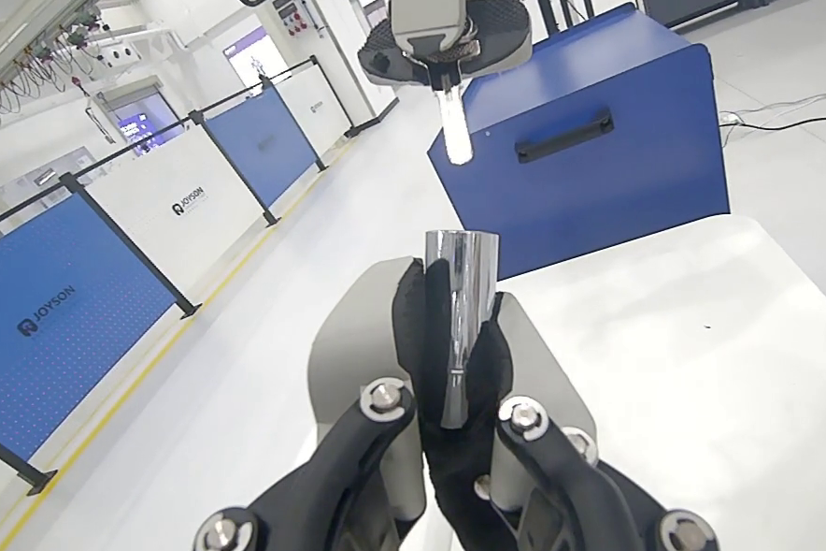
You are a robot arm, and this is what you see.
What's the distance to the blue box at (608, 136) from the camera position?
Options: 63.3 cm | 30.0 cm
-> 63.3 cm
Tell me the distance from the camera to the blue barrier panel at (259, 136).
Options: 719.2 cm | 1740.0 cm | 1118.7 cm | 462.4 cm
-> 462.4 cm
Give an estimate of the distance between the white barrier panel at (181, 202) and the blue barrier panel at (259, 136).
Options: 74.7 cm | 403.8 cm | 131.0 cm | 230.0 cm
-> 131.0 cm
